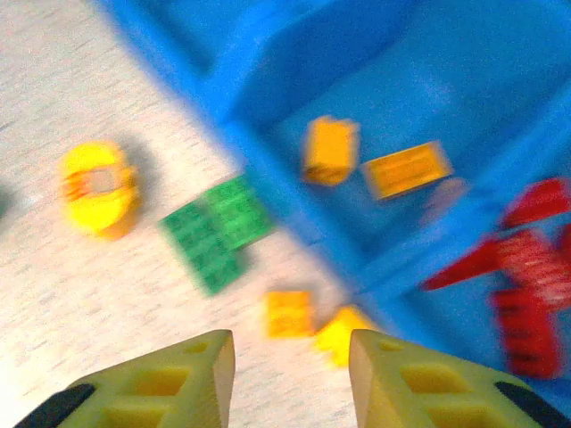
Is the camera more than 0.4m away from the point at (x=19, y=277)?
Nope
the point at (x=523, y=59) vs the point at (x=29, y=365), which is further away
The point at (x=523, y=59)
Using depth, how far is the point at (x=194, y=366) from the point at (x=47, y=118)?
0.282m
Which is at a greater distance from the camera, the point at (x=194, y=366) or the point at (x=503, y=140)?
The point at (x=503, y=140)
